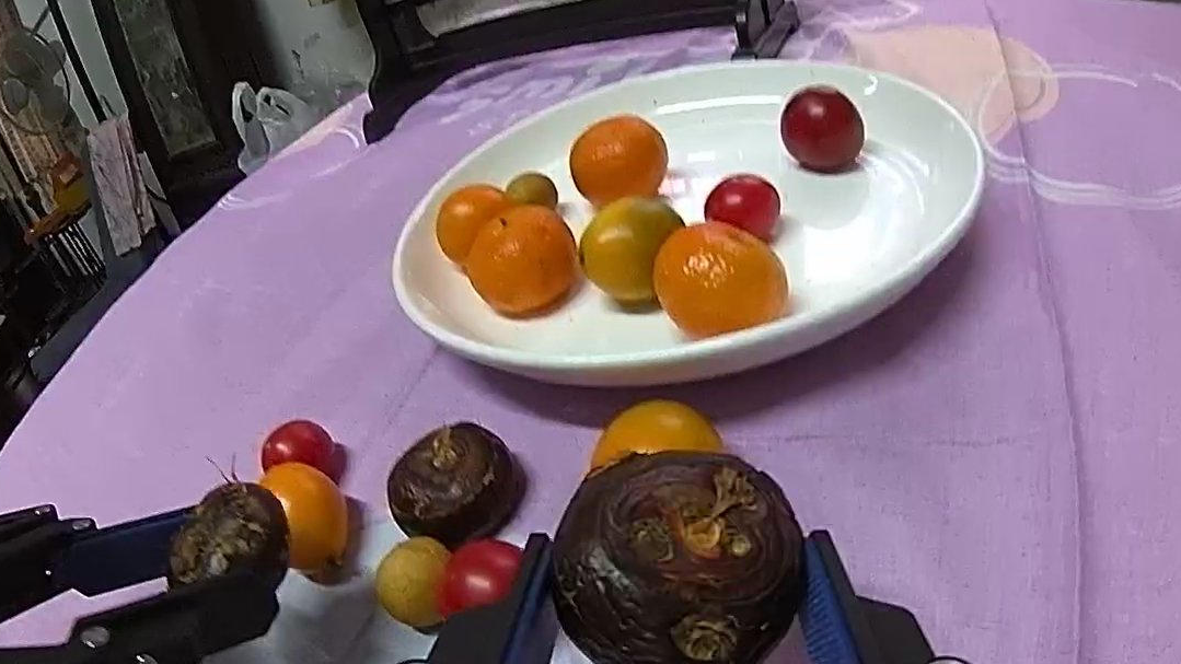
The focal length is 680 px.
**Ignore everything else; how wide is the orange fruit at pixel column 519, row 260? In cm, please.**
Approx. 4.3 cm.

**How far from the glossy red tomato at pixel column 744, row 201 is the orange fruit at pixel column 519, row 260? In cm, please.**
Approx. 8.9 cm.

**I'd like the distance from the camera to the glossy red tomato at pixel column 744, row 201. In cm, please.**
Approx. 25.3 cm.

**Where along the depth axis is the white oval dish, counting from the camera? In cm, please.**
Approx. 25.8 cm.

